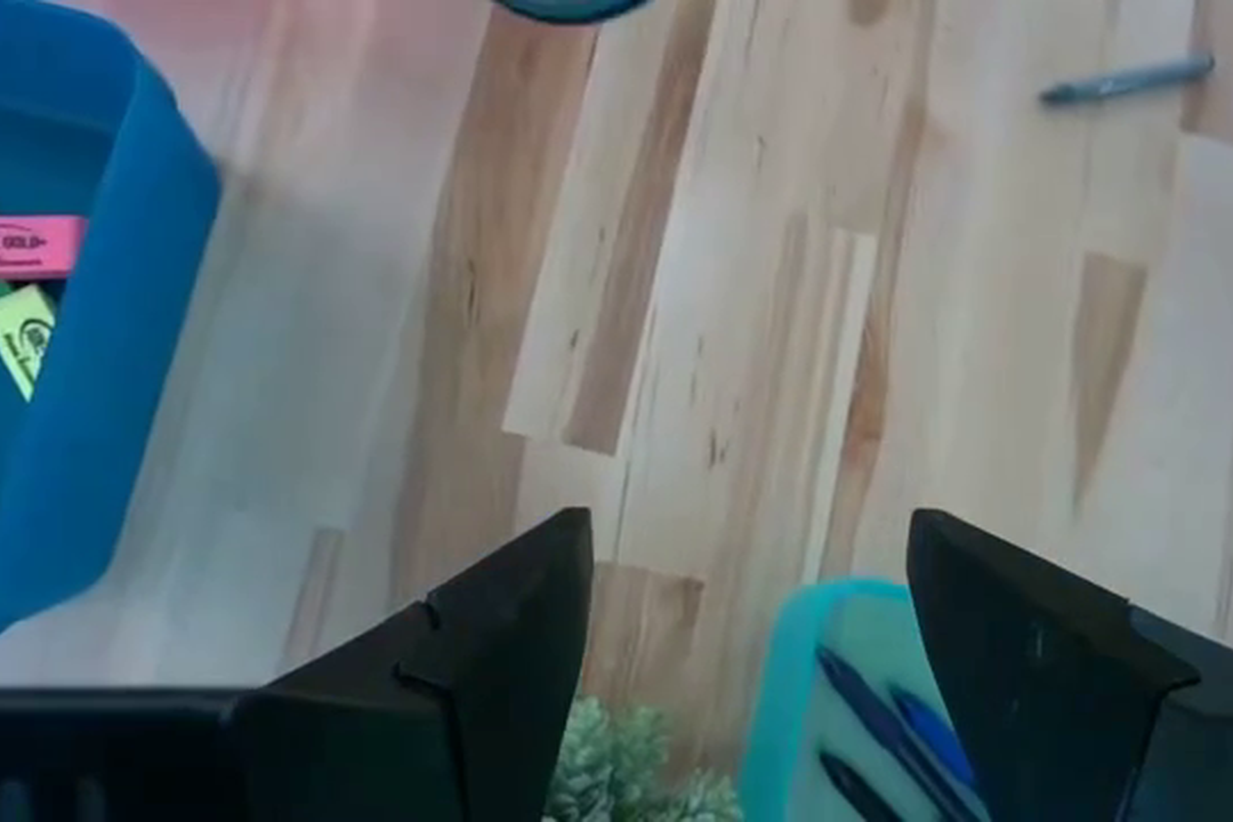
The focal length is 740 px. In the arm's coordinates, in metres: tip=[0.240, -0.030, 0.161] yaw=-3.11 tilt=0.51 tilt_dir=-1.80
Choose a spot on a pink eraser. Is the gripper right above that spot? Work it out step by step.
Pink eraser: pixel (14, 247)
Where the gripper would land: (660, 532)
Gap right in the image ~ -0.222 m
Gap up in the image ~ 0.097 m
Image right, in the arm's axes = (cos(yaw), sin(yaw)) = (cos(-3.11), sin(-3.11)) = (-1.000, -0.032)
Image up, in the arm's axes = (-sin(yaw), cos(yaw)) = (0.032, -1.000)
Move = gap right * image right + gap up * image up = -0.222 * (-1.000, -0.032) + 0.097 * (0.032, -1.000) = (0.225, -0.090) m
New position = tip + move = (0.240, -0.030) + (0.225, -0.090) = (0.465, -0.120) m
Distance to move = sqrt(0.225**2 + (-0.090)**2) = 0.242 m
Lined up (within 0.02 m)? 0.242 >= 0.02, so no
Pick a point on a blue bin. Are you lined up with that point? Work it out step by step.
Blue bin: pixel (81, 147)
Where the gripper would land: (660, 532)
Gap right in the image ~ -0.214 m
Gap up in the image ~ 0.140 m
Image right, in the arm's axes = (cos(yaw), sin(yaw)) = (cos(-3.11), sin(-3.11)) = (-1.000, -0.032)
Image up, in the arm's axes = (-sin(yaw), cos(yaw)) = (0.032, -1.000)
Move = gap right * image right + gap up * image up = -0.214 * (-1.000, -0.032) + 0.140 * (0.032, -1.000) = (0.218, -0.133) m
New position = tip + move = (0.240, -0.030) + (0.218, -0.133) = (0.458, -0.163) m
Distance to move = sqrt(0.218**2 + (-0.133)**2) = 0.255 m
Lined up (within 0.02 m)? 0.255 >= 0.02, so no
